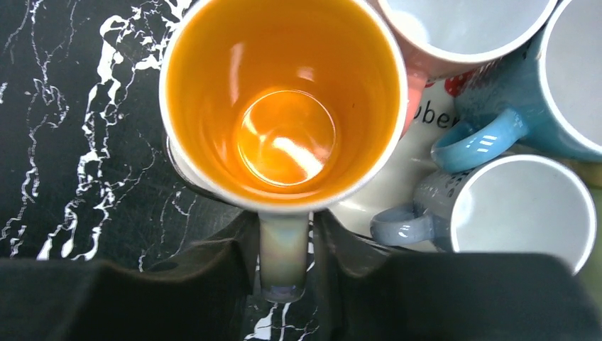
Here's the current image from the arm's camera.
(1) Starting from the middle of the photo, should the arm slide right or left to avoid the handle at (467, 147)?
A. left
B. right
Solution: A
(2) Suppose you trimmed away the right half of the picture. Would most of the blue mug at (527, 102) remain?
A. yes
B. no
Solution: B
